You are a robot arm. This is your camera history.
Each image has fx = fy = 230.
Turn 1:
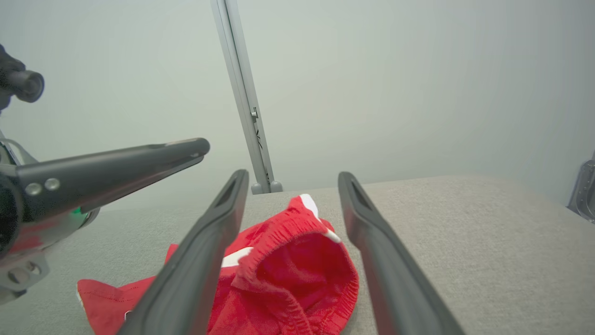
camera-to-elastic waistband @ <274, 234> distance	16.4 centimetres
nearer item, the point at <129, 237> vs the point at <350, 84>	the point at <129, 237>
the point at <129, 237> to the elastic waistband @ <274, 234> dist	37.0 centimetres
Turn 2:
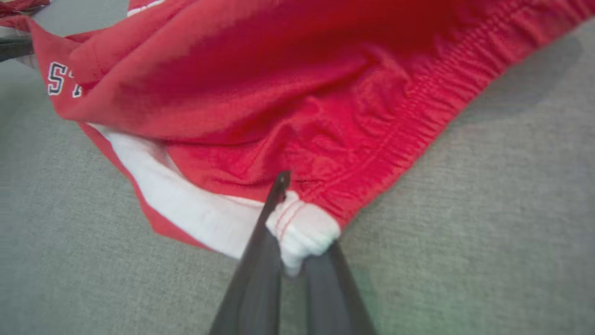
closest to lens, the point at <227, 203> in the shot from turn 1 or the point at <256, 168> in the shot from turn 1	the point at <227, 203> in the shot from turn 1
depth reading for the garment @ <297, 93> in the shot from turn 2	10.0 centimetres
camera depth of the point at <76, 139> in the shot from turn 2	14.2 centimetres
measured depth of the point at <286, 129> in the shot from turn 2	10.1 centimetres
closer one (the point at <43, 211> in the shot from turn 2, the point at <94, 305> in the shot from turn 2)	the point at <94, 305> in the shot from turn 2
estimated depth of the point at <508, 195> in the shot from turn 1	35.5 centimetres
